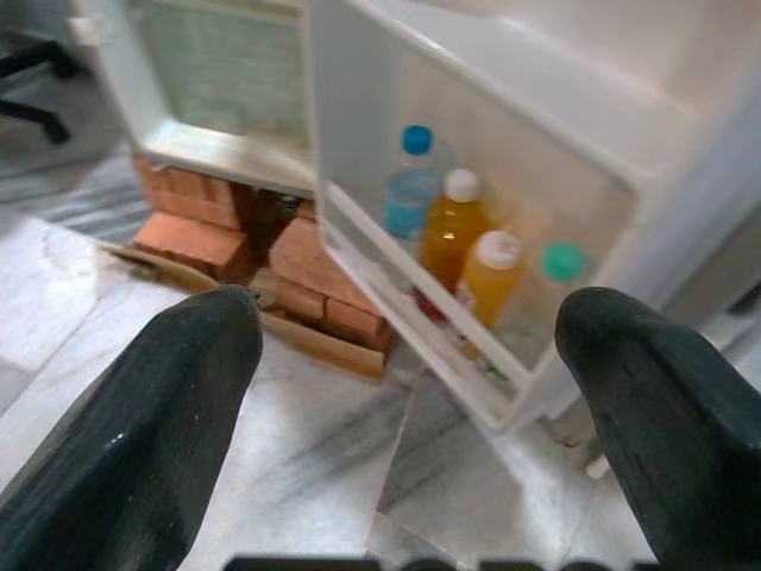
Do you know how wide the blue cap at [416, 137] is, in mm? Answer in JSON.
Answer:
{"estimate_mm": 29}
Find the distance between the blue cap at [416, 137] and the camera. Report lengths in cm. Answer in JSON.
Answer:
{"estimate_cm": 46.2}
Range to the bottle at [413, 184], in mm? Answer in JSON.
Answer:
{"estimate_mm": 498}
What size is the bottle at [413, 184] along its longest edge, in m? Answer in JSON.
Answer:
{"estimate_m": 0.122}
